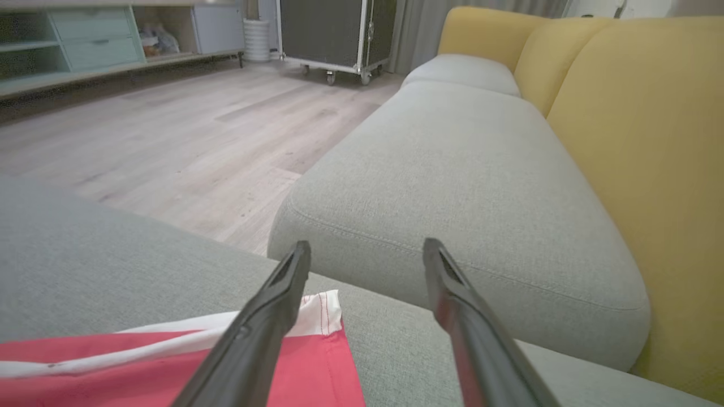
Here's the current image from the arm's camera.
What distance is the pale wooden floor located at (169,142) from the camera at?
1.259 metres.

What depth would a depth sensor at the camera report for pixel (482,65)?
1.688 metres.

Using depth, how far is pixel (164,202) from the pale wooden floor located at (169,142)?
0.500 metres.

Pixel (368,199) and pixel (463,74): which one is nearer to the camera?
Pixel (368,199).

